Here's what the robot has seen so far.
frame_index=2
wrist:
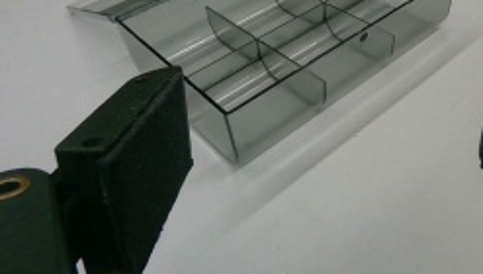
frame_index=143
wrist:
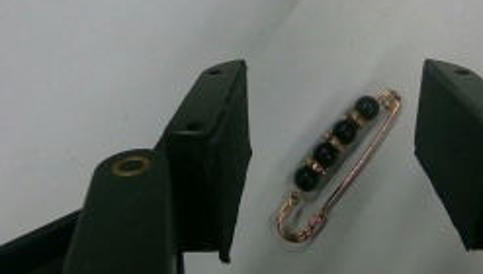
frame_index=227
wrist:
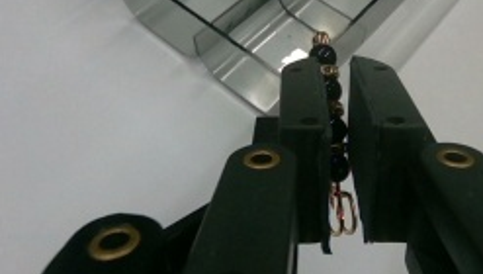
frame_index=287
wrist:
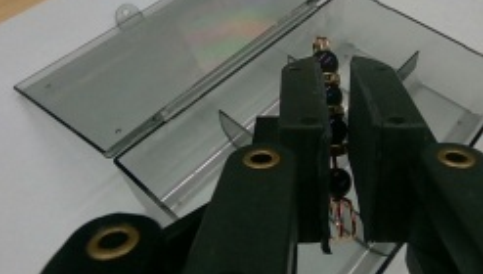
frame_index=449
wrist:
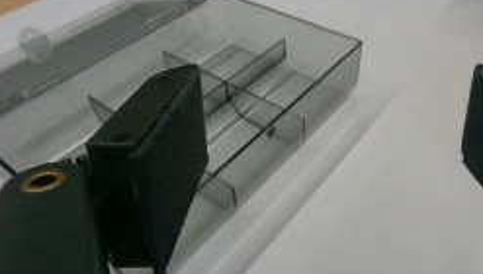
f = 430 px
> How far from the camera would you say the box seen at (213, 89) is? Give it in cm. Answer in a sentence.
I'd estimate 28.2 cm.
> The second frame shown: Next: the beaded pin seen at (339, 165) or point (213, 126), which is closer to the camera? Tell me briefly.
point (213, 126)
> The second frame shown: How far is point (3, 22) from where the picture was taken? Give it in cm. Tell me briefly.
16.0 cm, roughly.
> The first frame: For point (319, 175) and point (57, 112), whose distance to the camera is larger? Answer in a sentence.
Point (57, 112) is further away.
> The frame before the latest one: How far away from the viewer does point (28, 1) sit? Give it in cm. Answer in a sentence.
Its depth is about 37.4 cm.
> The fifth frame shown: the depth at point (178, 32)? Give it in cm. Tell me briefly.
About 30.6 cm.
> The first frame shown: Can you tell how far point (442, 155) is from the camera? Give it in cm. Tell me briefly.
Approximately 21.2 cm.
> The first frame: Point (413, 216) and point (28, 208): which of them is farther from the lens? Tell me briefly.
Point (413, 216).
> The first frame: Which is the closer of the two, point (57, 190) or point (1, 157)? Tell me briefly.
Closer: point (57, 190)
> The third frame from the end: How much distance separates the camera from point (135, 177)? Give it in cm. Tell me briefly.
20.9 cm or so.
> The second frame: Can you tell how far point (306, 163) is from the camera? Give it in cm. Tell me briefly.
About 12.8 cm.
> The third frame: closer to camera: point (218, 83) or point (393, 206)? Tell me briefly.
point (393, 206)
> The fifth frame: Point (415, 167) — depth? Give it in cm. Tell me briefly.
Roughly 23.7 cm from the viewpoint.
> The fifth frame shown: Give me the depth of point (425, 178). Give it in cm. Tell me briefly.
23.0 cm from the camera.
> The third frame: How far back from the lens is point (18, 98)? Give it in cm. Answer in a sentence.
Its depth is about 23.3 cm.
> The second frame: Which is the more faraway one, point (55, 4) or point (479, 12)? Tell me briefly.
Point (55, 4), I'd say.
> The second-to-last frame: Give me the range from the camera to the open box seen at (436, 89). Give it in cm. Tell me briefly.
Close to 26.4 cm.
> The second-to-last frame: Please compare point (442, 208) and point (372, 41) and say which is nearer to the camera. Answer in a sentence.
Point (442, 208) is nearer.
